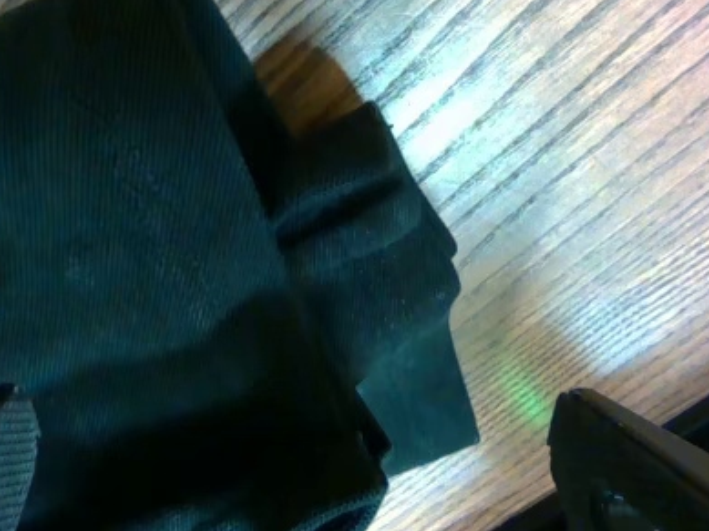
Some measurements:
### In this image, is the black fabric at (44, 216) less than 26mm from the tips of the fingers?
no

